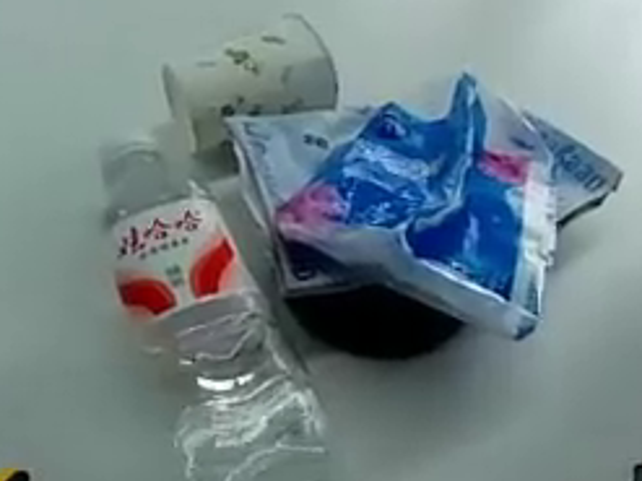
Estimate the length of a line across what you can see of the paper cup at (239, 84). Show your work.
Actual size ≈ 8.6 cm
Edges: (173, 108), (327, 55)
Size in the image = √((327 - 173)² + (108 - 55)²) = 163 px
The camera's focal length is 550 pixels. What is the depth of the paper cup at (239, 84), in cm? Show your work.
Distance from the camera = focal length × actual size / size in the image = 550 × 8.6 / 163 = 29.0 cm
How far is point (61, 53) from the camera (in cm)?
35.6
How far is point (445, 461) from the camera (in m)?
0.214
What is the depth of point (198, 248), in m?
0.194
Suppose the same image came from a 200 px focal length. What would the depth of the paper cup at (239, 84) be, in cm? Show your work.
Distance from the camera = focal length × actual size / size in the image = 200 × 8.6 / 163 = 10.6 cm
